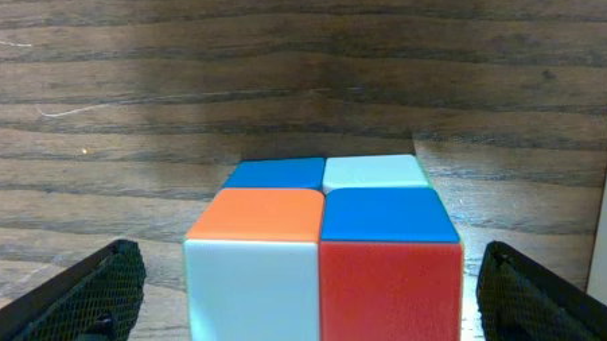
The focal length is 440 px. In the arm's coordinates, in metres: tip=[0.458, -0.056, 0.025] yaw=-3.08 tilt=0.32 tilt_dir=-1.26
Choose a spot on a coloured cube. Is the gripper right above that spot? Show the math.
Coloured cube: pixel (251, 244)
Spot straight below the gripper: (298, 264)
Gap right in the image ≈ -0.006 m
Gap up in the image ≈ 0.013 m
Image right, in the arm's axes = (cos(yaw), sin(yaw)) = (cos(-3.08), sin(-3.08)) = (-0.998, -0.062)
Image up, in the arm's axes = (-sin(yaw), cos(yaw)) = (0.062, -0.998)
Move = gap right · image right + gap up · image up = -0.006 · (-0.998, -0.062) + 0.013 · (0.062, -0.998) = (0.007, -0.013) m
Goal = tip + move = (0.458, -0.056) + (0.007, -0.013) = (0.465, -0.069) m
Distance to move = √(0.007² + (-0.013)²) = 0.015 m
Lined up (within 0.02 m)? 0.015 < 0.02, so yes
